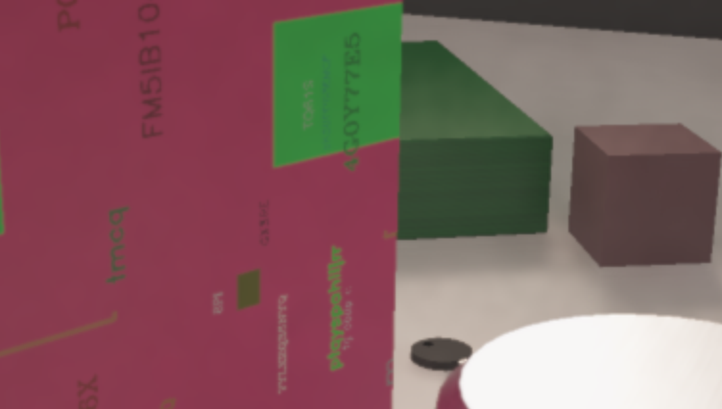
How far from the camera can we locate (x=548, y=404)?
23.1 cm

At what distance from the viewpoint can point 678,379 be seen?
0.24 metres

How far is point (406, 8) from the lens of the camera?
3.842 feet

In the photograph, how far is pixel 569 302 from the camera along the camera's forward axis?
0.58 meters

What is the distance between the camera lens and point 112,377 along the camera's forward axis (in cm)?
31.1

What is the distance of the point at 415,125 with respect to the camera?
0.66m

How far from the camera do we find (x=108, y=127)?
296mm
